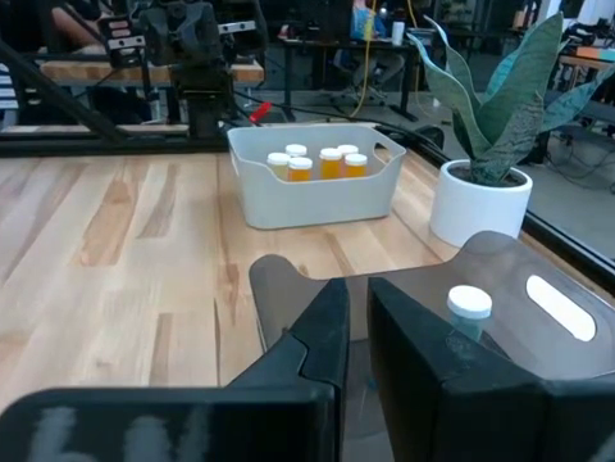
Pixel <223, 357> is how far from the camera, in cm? 29.8cm
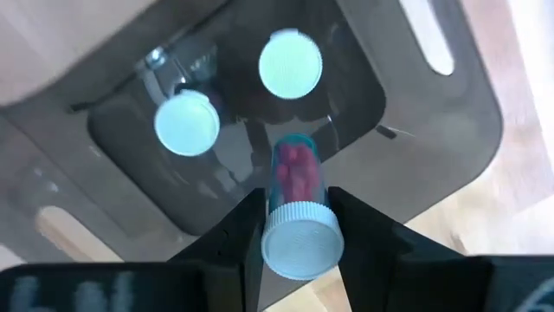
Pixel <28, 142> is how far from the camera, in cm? 18.1cm
